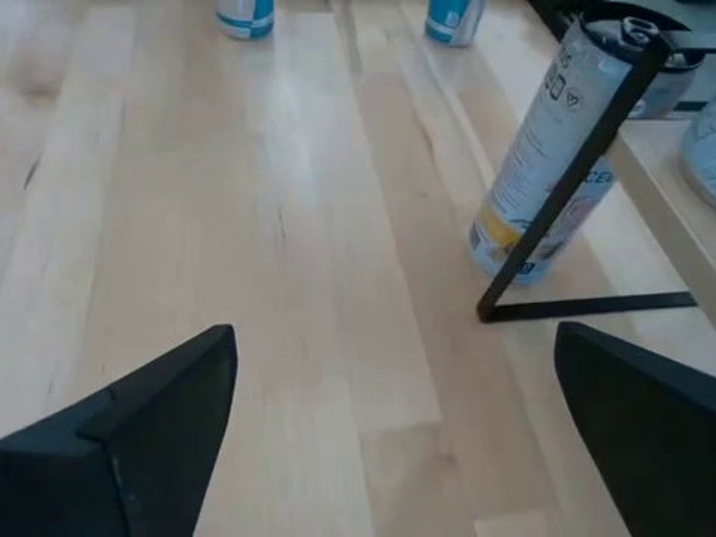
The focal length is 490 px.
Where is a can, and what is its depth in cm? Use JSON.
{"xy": [613, 29], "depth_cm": 20.4}
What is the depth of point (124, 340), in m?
0.26
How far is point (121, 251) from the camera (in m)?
0.29
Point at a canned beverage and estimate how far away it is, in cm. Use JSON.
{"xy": [452, 23], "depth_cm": 46.1}
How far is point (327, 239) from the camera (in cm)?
31.7
